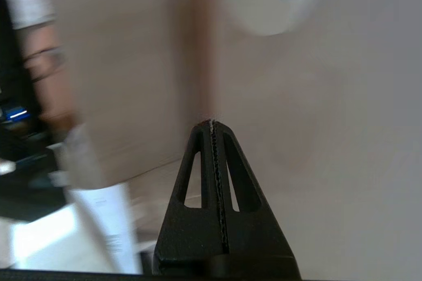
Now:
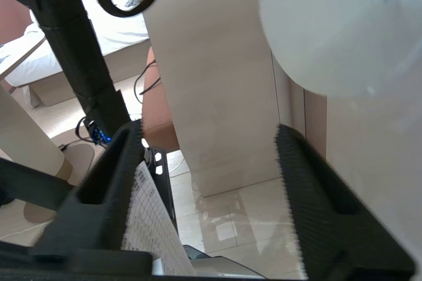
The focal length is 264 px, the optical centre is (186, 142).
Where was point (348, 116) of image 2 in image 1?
[237, 98]
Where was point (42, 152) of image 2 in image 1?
out of view
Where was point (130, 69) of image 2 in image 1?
hidden
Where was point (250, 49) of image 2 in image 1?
[156, 45]
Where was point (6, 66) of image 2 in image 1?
out of view
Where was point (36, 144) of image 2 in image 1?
out of view
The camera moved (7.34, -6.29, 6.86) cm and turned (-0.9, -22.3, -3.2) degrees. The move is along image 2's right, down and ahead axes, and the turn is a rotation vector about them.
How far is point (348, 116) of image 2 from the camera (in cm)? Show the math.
Match in image 1: (237, 98)
Lens distortion: small
Without the rotation = (237, 98) rotated by (0.9, 22.3, 3.2) degrees = (363, 92)
Disparity in y = 92 − 116 = -24 px
Pixels from centre = 92 − 142 = -50 px
Depth = (focal length × move down − pixels from centre × move ahead) / disparity = (264 × (-6.29) − (-50) × 6.86) / (-24) = (-1660.56 − (-343)) / (-24) = -1317.56 / (-24) = 54.9 cm
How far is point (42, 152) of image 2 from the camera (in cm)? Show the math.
Match in image 1: out of view, so can't triangulate
Depth by eye ≈ 158.5 cm
